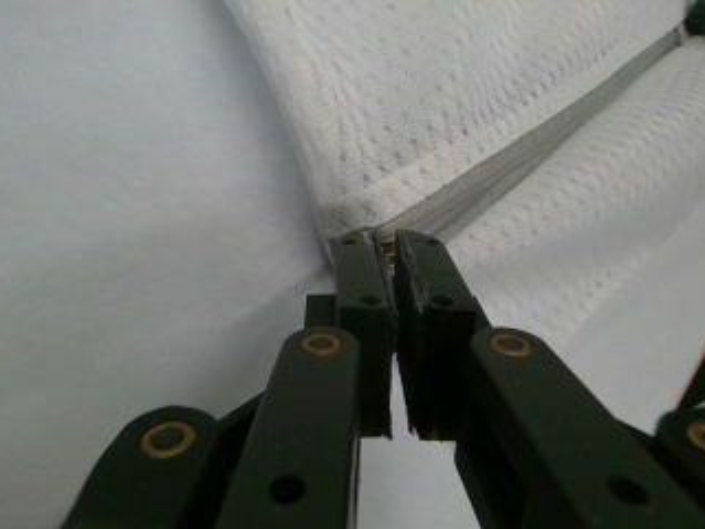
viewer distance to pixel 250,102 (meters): 0.127
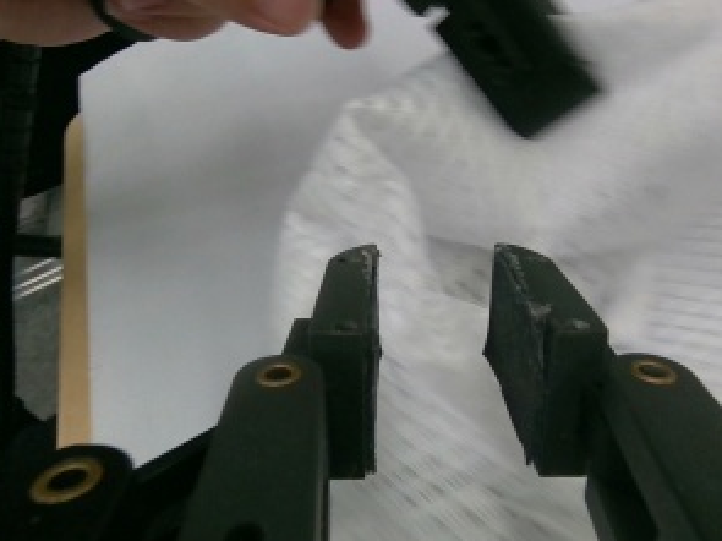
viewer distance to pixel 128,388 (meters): 0.225
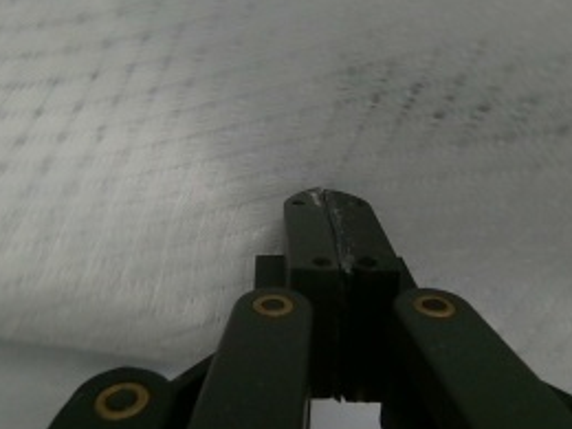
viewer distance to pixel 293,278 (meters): 0.086
